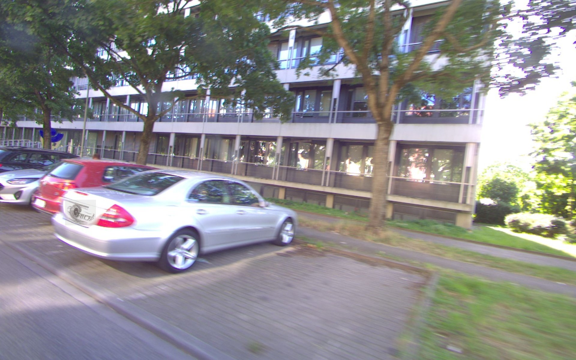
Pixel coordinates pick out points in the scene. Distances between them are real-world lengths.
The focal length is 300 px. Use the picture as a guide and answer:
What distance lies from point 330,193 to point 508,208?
1481 cm

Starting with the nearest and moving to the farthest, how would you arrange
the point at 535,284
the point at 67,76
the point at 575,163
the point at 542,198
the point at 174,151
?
1. the point at 535,284
2. the point at 575,163
3. the point at 67,76
4. the point at 542,198
5. the point at 174,151

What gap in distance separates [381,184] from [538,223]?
43.1 ft

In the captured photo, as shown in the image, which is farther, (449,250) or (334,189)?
(334,189)

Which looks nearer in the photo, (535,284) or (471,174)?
(535,284)

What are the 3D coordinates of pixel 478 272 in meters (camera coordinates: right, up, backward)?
(3.82, -1.65, -5.98)

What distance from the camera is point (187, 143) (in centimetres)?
2719

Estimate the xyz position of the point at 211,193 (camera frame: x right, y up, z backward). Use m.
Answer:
(-1.40, -0.08, -5.37)

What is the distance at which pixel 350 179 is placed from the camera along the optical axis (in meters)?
17.9

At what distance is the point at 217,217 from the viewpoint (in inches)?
192

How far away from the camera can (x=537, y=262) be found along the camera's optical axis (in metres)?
7.74

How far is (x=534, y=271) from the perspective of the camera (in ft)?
21.1

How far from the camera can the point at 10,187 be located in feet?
23.5

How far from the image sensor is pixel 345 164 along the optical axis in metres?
19.1

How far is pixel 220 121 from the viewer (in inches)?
978

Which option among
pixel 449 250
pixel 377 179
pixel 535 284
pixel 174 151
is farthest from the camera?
pixel 174 151

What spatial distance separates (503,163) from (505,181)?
2540cm

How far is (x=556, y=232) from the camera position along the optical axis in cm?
1549

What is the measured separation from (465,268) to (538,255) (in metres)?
4.89

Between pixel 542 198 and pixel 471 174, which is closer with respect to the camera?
pixel 471 174

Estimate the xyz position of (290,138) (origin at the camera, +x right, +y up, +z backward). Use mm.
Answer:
(109, 3383, -21146)

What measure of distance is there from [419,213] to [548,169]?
24.1 feet

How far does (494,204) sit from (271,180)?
17.5m
